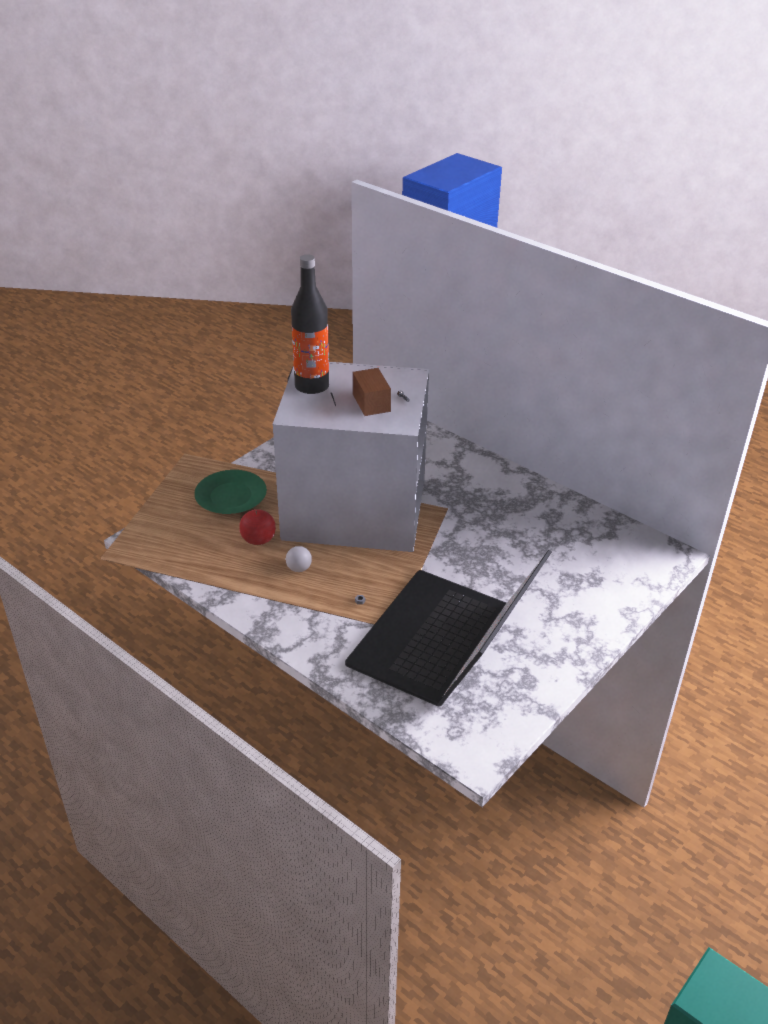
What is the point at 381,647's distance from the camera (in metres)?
2.120

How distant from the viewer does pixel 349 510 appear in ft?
7.585

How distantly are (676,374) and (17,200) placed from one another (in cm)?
388.8

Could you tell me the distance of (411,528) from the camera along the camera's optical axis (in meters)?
2.323

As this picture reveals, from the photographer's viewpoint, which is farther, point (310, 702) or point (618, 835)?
point (310, 702)

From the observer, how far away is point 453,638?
214.1 cm

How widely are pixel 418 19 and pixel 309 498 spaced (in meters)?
2.861

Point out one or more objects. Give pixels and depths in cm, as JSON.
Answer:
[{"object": "bottle", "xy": [310, 333], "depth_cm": 219.1}, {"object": "plate", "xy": [230, 491], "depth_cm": 252.3}]

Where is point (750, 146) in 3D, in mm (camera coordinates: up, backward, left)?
(1564, -4499, -1568)

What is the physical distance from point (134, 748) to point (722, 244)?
3750mm

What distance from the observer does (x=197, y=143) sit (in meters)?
4.763

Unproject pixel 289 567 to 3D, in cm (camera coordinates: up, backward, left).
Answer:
(-12.1, -228.9, 20.6)

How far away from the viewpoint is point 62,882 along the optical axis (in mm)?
2762

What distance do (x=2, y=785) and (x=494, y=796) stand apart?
1.401 meters

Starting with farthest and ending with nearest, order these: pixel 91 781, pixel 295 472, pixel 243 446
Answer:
pixel 243 446, pixel 91 781, pixel 295 472

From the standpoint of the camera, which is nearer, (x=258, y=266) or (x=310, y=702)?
(x=310, y=702)

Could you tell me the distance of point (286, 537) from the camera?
7.823ft

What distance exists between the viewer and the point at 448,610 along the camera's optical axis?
2.203m
